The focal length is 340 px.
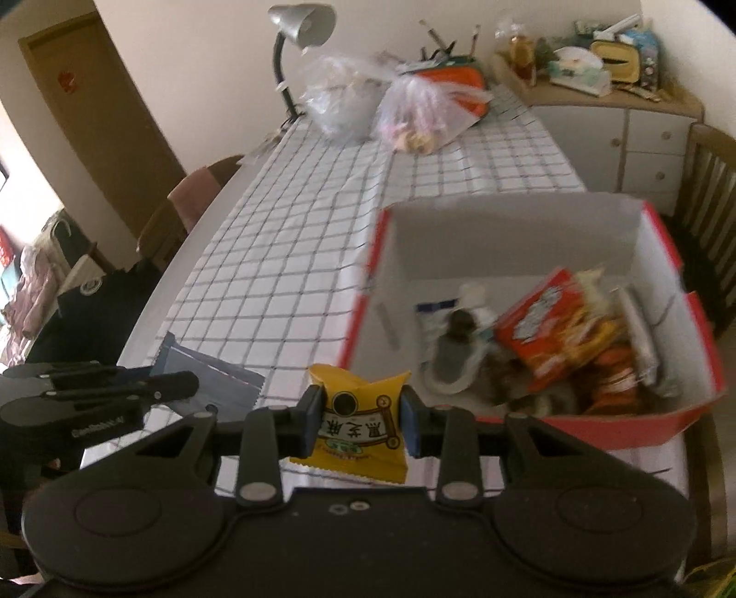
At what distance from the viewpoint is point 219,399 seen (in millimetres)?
239

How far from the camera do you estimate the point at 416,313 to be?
0.362 m

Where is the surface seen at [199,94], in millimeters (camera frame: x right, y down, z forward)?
(-587, -792, 961)

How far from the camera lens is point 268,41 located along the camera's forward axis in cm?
80.9

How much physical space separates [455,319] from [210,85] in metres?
1.196

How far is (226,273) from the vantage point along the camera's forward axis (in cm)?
53.8

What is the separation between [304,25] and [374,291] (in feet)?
2.371

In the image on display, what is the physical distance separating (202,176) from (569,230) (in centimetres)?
95.4

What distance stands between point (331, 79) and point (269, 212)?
13.87 inches

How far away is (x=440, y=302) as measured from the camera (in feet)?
1.149

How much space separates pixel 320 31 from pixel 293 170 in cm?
38.2

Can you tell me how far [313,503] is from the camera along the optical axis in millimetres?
54

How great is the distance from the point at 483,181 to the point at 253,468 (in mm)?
537

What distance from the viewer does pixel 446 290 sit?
0.378 meters

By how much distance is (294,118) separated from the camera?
908 mm

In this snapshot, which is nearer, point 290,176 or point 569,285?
point 569,285

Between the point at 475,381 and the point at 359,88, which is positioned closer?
the point at 475,381

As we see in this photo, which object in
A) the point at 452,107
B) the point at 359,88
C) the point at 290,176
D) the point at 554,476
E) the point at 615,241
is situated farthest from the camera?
the point at 290,176

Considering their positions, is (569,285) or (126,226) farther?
(126,226)

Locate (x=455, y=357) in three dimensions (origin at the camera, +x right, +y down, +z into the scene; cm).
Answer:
(8.6, 4.0, 30.3)

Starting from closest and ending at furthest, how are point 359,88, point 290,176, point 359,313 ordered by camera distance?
point 359,313, point 359,88, point 290,176

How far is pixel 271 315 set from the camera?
1.446 feet

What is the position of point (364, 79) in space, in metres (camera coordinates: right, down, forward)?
(0.007, -0.505, 0.619)
